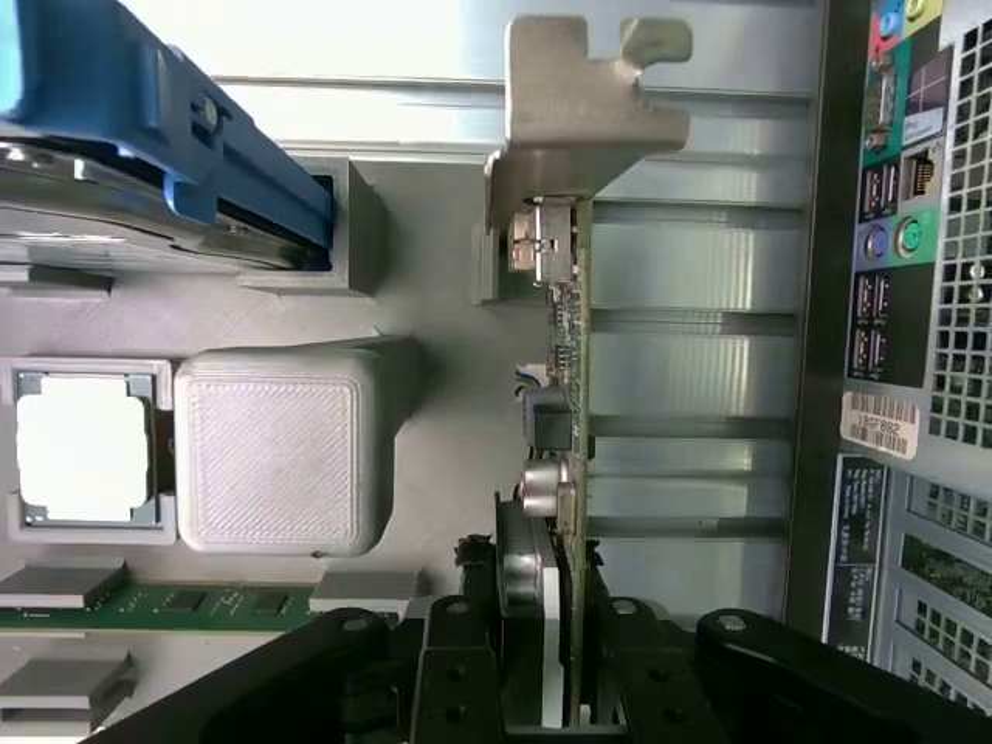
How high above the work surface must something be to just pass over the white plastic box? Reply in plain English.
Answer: It reaches 14.2 cm.
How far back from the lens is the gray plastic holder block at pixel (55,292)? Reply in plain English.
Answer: That's 21.0 cm.
